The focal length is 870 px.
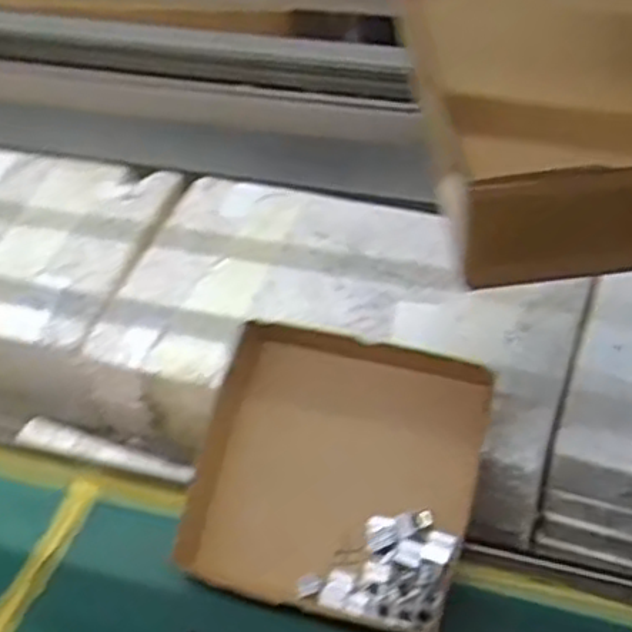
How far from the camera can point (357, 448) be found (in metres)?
0.77

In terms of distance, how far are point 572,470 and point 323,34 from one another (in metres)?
0.86

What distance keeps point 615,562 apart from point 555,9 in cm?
48.9

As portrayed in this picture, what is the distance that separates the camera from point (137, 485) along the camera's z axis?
0.80 m

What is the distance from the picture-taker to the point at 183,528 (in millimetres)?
731

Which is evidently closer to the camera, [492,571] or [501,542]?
[492,571]

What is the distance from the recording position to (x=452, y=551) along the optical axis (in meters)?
0.69

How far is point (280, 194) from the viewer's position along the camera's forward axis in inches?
39.40

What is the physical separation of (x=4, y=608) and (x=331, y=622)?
27.7cm

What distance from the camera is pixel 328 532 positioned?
768mm

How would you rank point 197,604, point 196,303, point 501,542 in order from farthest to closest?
1. point 196,303
2. point 501,542
3. point 197,604

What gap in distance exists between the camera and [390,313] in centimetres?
85.5

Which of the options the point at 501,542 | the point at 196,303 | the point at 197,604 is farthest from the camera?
the point at 196,303

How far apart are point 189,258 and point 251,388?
0.22 meters

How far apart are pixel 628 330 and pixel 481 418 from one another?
0.19m

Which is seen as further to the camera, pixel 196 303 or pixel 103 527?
pixel 196 303

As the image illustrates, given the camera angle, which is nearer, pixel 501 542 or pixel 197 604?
pixel 197 604

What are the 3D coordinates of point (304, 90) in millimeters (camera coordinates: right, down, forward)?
(-18, -355, 1429)

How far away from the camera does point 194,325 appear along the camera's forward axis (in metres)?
0.86

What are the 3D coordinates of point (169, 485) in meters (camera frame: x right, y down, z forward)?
(-0.136, 0.158, 0.795)

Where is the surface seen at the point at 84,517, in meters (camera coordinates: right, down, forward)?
(-0.212, 0.186, 0.789)

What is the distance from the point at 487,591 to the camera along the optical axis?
70.9 centimetres

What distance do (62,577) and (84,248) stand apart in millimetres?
371
